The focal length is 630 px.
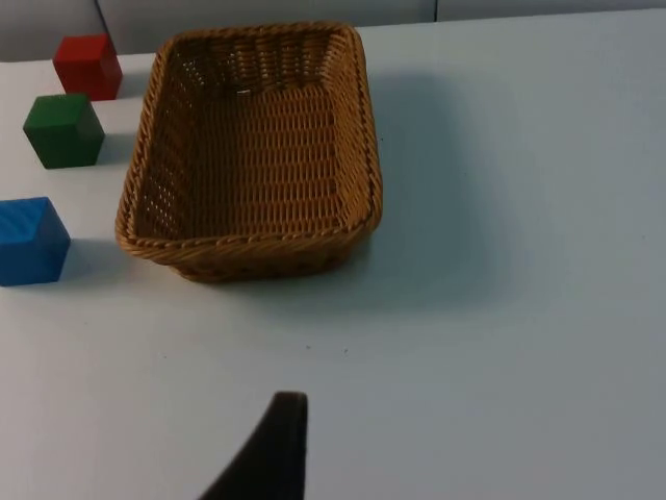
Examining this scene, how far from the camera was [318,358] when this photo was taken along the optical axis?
0.457 metres

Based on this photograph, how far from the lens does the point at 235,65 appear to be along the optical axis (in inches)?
25.86

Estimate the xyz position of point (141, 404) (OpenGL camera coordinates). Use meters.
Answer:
(-0.133, -0.095, -0.443)

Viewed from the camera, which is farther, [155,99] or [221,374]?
[155,99]

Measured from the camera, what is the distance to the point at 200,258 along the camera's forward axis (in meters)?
0.455

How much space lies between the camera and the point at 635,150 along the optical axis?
1.898 feet

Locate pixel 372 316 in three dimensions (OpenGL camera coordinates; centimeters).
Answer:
(3.0, -3.6, -47.9)

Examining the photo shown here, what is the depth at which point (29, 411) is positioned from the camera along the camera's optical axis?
44.7 centimetres

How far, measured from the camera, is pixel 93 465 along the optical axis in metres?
0.417

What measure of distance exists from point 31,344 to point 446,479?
0.321 meters

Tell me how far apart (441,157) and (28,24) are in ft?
1.840

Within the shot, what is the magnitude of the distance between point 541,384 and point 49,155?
0.483 meters

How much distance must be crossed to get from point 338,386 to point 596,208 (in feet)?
0.887

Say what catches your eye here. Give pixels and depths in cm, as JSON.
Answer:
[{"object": "basket", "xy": [255, 146], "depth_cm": 61.4}, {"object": "blue cube", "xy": [31, 240], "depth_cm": 48.6}]

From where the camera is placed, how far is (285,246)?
0.449 metres

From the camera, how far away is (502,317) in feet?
1.540

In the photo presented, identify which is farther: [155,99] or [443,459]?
[155,99]

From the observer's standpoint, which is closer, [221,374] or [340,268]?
[221,374]
